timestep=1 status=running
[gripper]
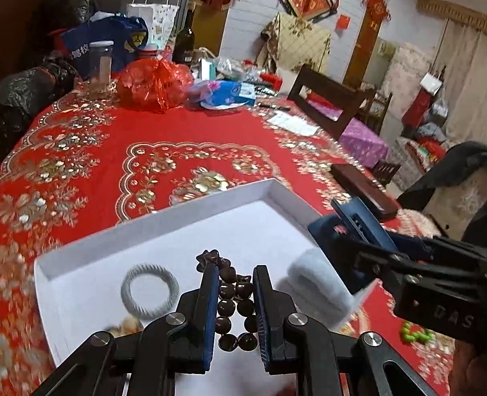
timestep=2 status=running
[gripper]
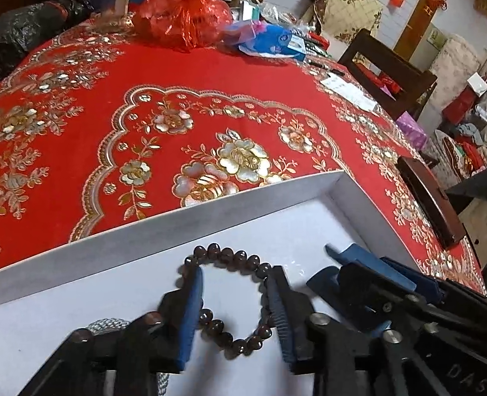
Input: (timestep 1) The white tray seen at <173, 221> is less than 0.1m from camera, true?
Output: No.
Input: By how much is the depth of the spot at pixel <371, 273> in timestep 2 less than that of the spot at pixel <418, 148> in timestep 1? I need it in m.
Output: 2.2m.
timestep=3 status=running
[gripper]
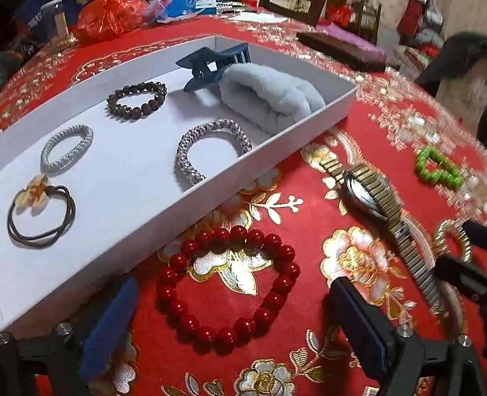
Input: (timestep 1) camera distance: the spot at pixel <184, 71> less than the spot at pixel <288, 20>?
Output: Yes.
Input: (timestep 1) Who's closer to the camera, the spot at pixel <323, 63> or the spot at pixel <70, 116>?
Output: The spot at pixel <70, 116>.
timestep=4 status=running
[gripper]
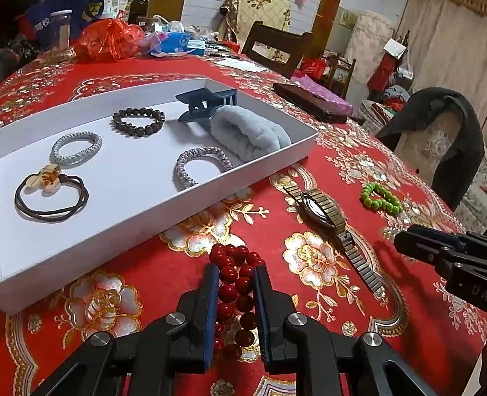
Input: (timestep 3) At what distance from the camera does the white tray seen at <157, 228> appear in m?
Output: 0.1m.
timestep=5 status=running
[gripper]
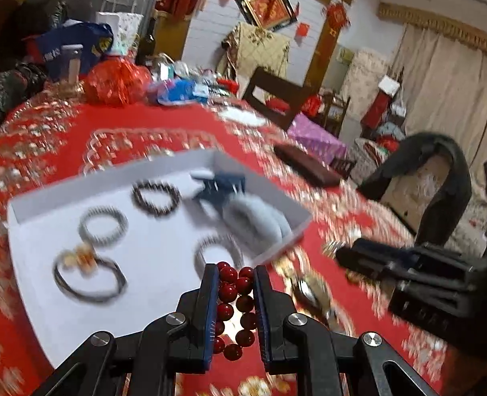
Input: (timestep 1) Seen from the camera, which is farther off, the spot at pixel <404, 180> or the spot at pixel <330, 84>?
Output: The spot at pixel <404, 180>.
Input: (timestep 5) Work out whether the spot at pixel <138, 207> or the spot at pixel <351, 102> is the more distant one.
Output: The spot at pixel <351, 102>.
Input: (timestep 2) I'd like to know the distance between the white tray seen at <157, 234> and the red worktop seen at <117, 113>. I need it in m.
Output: 0.2m.
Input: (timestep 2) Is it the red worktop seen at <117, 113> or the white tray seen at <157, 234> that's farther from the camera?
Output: The red worktop.
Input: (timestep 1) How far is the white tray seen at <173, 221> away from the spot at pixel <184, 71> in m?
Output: 0.6m.
